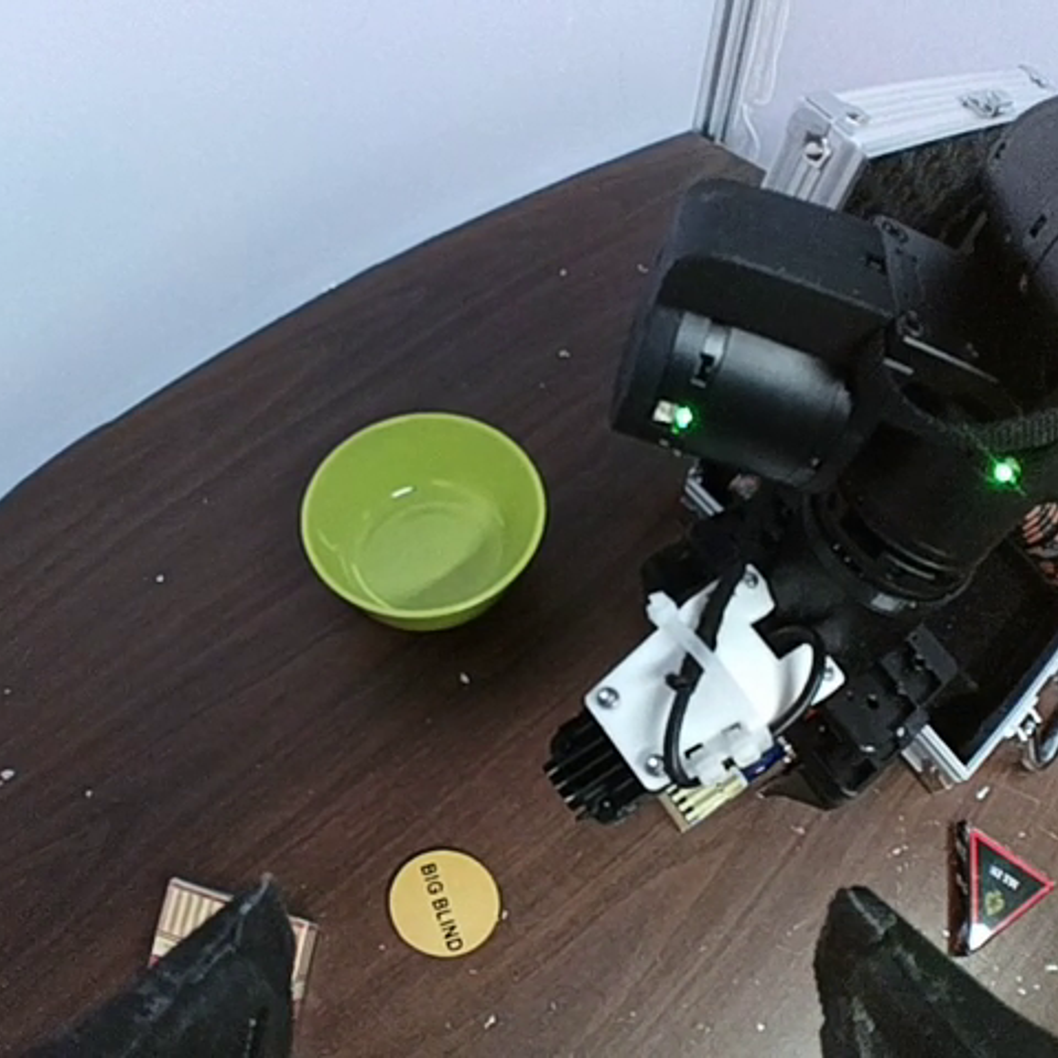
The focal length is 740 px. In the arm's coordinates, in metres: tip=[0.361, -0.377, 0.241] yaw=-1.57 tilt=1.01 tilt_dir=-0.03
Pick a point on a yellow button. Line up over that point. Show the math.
Yellow button: pixel (444, 902)
Where the gripper would land: (527, 971)
Offset right in the image ≈ -0.037 m
Offset up in the image ≈ 0.030 m
Image right, in the arm's axes = (cos(yaw), sin(yaw)) = (cos(-1.57), sin(-1.57)) = (0.001, -1.000)
Image up, in the arm's axes = (-sin(yaw), cos(yaw)) = (1.000, 0.001)
Move = offset right * image right + offset up * image up = -0.037 * (0.001, -1.000) + 0.030 * (1.000, 0.001) = (0.030, 0.037) m
Goal = tip + move = (0.361, -0.377) + (0.030, 0.037) = (0.391, -0.340) m
Length of the move = sqrt(0.030^2 + 0.037^2) = 0.048 m
Lined up to begin with (within 0.02 m)? 0.048 >= 0.02, so no
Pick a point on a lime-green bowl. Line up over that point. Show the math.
Lime-green bowl: pixel (424, 508)
Where the gripper would land: (527, 971)
Offset right in the image ≈ -0.059 m
Offset up in the image ≈ 0.225 m
Image right, in the arm's axes = (cos(yaw), sin(yaw)) = (cos(-1.57), sin(-1.57)) = (0.001, -1.000)
Image up, in the arm's axes = (-sin(yaw), cos(yaw)) = (1.000, 0.001)
Move = offset right * image right + offset up * image up = -0.059 * (0.001, -1.000) + 0.225 * (1.000, 0.001) = (0.225, 0.059) m
Goal = tip + move = (0.361, -0.377) + (0.225, 0.059) = (0.586, -0.318) m
Length of the move = sqrt(0.225^2 + 0.059^2) = 0.233 m
Lined up to begin with (within 0.02 m)? 0.233 >= 0.02, so no
